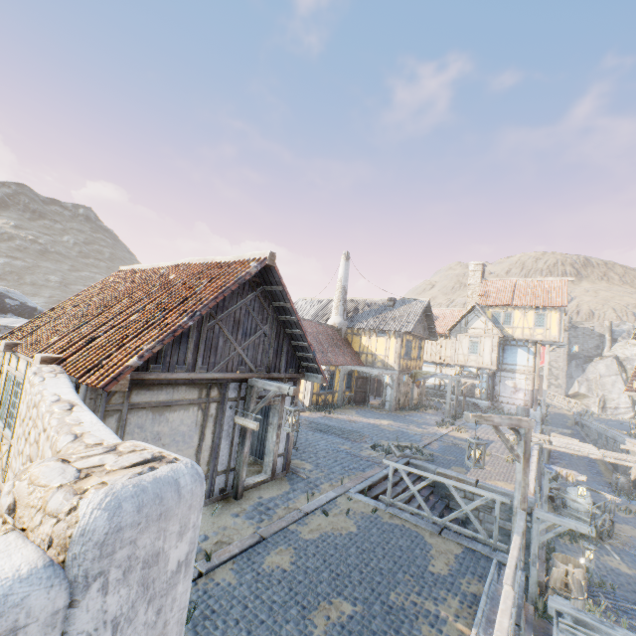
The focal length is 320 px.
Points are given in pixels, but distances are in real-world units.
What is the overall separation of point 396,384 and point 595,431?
2106 cm

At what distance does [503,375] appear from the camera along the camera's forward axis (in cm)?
2941

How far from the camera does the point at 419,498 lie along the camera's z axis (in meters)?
8.02

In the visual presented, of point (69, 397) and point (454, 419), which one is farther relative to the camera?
point (454, 419)

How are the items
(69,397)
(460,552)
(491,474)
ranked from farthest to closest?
(491,474) → (460,552) → (69,397)

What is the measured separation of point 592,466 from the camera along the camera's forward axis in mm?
25734

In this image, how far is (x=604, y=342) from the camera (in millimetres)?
55062

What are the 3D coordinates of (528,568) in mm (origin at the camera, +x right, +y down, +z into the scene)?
(6661, 7952, 10078)

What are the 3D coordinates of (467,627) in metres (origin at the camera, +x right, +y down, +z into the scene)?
(2.30, 4.77, 4.90)

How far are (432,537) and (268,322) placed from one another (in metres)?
6.40

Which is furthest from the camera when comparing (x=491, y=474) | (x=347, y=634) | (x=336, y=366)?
(x=336, y=366)

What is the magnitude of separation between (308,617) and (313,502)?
3396 mm

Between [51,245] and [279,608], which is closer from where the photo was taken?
[279,608]

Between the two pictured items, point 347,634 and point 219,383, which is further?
point 219,383

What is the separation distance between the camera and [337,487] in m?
9.15

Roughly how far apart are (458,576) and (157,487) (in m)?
6.99

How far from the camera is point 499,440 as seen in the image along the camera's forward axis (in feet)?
59.3

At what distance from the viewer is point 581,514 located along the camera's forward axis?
1520cm

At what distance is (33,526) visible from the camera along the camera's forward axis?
1325 mm

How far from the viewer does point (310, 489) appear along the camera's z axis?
894 centimetres

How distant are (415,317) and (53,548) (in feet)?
79.7

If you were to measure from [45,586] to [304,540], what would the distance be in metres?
6.54

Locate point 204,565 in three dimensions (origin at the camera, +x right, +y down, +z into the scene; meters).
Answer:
(-1.94, 4.22, 5.41)
